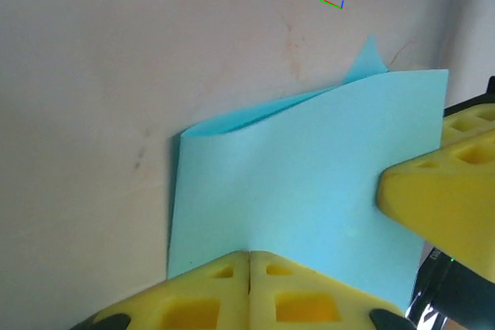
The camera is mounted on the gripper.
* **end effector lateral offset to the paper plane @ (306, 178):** 0.6 in to the right
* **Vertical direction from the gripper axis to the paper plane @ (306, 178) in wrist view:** up
